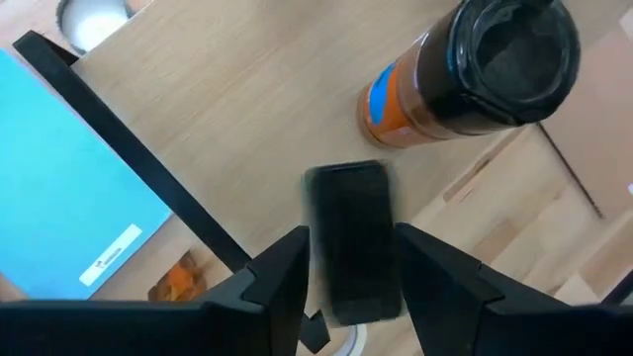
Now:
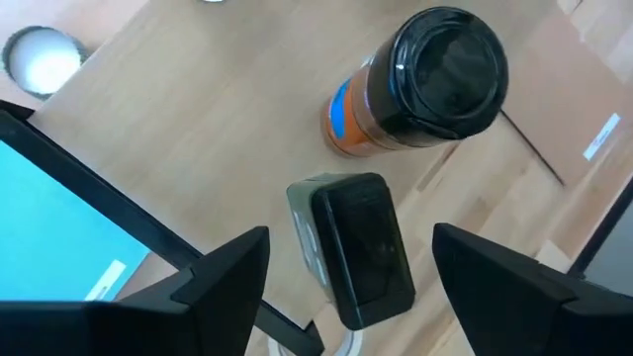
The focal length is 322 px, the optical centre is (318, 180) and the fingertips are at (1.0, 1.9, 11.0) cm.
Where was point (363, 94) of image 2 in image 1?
[412, 73]
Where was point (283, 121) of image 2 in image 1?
[318, 102]
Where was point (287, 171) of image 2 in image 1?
[313, 154]
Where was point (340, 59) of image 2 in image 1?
[385, 45]
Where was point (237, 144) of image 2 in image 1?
[268, 120]
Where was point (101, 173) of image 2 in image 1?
[132, 129]
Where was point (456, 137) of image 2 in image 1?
[514, 124]
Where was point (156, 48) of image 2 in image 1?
[203, 11]
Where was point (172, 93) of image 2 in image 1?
[212, 58]
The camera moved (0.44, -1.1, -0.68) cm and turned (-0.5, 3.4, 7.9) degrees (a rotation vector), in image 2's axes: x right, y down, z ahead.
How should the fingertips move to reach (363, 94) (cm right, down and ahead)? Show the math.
Same point in image 1: (412, 73)
Lens distortion: small
Without the rotation = (412, 73) rotated by (0.5, -3.4, -7.9) degrees = (376, 61)
Disparity in y = 61 - 94 = -33 px
Pixels from centre = 61 - 180 = -119 px
Depth = (focal length · move down - pixels from centre · move ahead) / disparity = (322 · (-1.1) - (-119) · (-0.68)) / (-33) = (-354.2 - 80.92) / (-33) = -435.12 / (-33) = 13.2 cm
Right of the camera = (x - centre x) · depth / focal length = (363 - 318) · 13.2 / 322 = 1.8 cm
Down from the camera = (y - centre y) · depth / focal length = (94 - 180) · 13.2 / 322 = -3.5 cm
From the fingertips = (right, down, depth) - fingertips = (1.8, -3.5, 13.2) - (1.0, 1.9, 11.0) = (0.8, -5.4, 2.2) cm
Between the fingers? no
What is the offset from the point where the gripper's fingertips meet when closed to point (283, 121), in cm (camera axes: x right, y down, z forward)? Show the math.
Same point in image 1: (318, 102)
Lens distortion: small
Without the rotation = (318, 102) rotated by (0.5, -3.4, -7.9) degrees = (288, 101)
Disparity in y = 101 - 121 = -20 px
Pixels from centre = 101 - 180 = -79 px
Depth = (focal length · move down - pixels from centre · move ahead) / disparity = (322 · (-1.1) - (-79) · (-0.68)) / (-20) = (-354.2 - 53.72) / (-20) = -407.92 / (-20) = 20.4 cm
Right of the camera = (x - centre x) · depth / focal length = (283 - 318) · 20.4 / 322 = -2.2 cm
Down from the camera = (y - centre y) · depth / focal length = (121 - 180) · 20.4 / 322 = -3.7 cm
From the fingertips = (right, down, depth) - fingertips = (-2.2, -3.7, 20.4) - (1.0, 1.9, 11.0) = (-3.2, -5.6, 9.4) cm
Between the fingers? no
